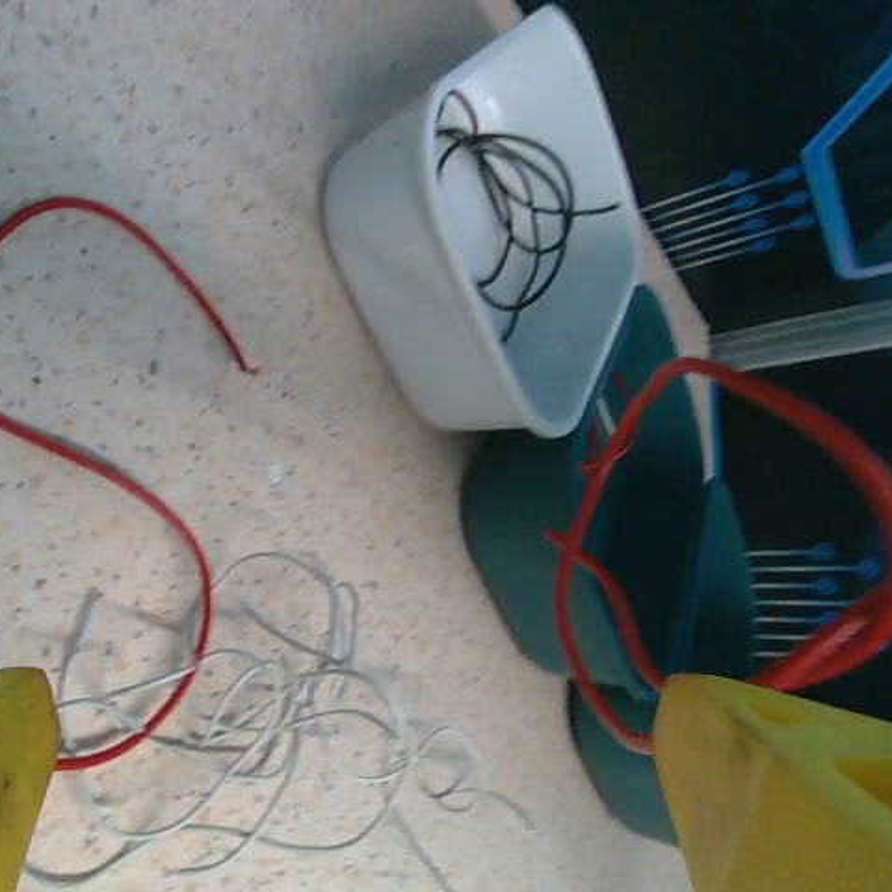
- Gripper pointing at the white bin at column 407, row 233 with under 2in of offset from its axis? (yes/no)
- yes
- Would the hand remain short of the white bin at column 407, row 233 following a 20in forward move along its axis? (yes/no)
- no
